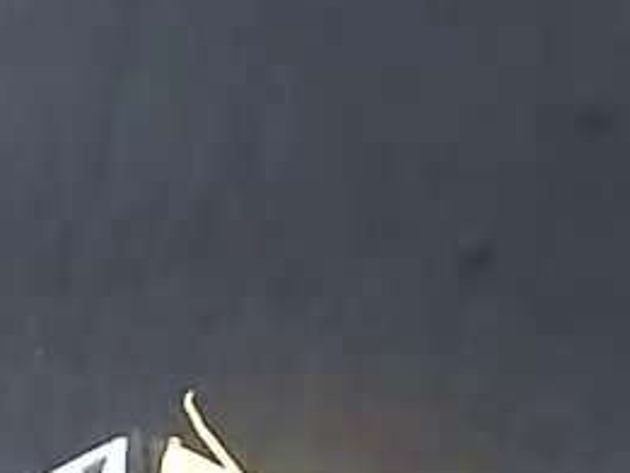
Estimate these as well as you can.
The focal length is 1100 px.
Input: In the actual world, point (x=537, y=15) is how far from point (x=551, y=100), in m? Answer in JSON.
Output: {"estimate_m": 0.040}
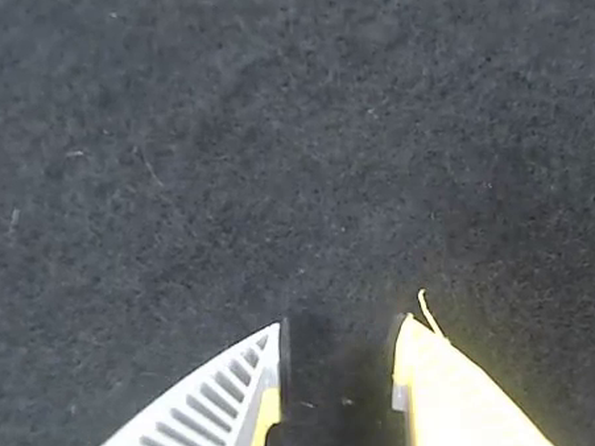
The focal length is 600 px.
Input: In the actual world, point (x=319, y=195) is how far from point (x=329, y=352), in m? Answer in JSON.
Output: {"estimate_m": 0.034}
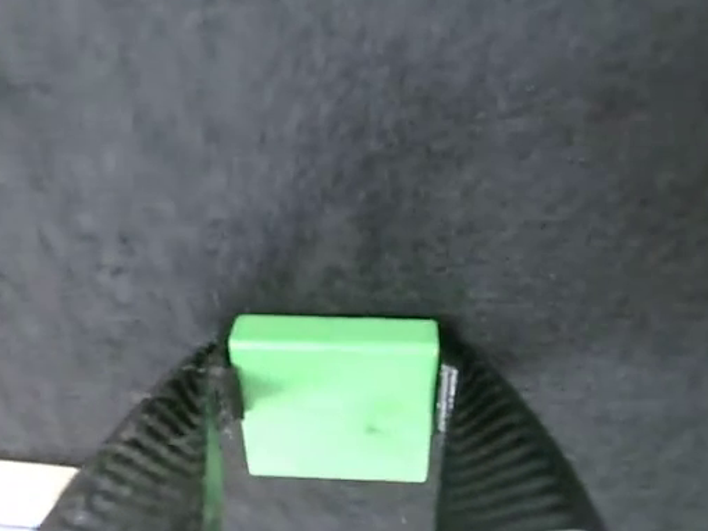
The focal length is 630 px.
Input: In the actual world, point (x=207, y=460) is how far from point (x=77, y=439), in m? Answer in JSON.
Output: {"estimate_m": 0.057}
